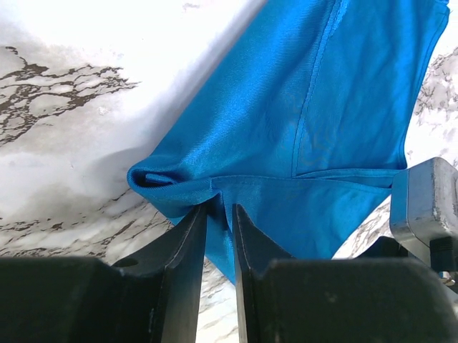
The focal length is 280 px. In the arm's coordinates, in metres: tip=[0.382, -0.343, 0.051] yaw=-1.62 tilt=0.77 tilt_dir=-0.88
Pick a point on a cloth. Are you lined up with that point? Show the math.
Cloth: at (291, 135)
Going straight down, the gripper lands at: (210, 203)
Error right in the image ≈ 0.076 m
Error up in the image ≈ 0.025 m
Image right, in the arm's axes = (cos(yaw), sin(yaw)) = (cos(-1.62), sin(-1.62)) = (-0.049, -0.999)
Image up, in the arm's axes = (-sin(yaw), cos(yaw)) = (0.999, -0.049)
Move = error right × image right + error up × image up = 0.076 × (-0.049, -0.999) + 0.025 × (0.999, -0.049) = (0.021, -0.077) m
Target = tip + move = (0.382, -0.343) + (0.021, -0.077) = (0.403, -0.420) m
Length of the move = √(0.021² + (-0.077)²) = 0.080 m
Lined up (within 0.02 m)? 0.080 ≥ 0.02, so no
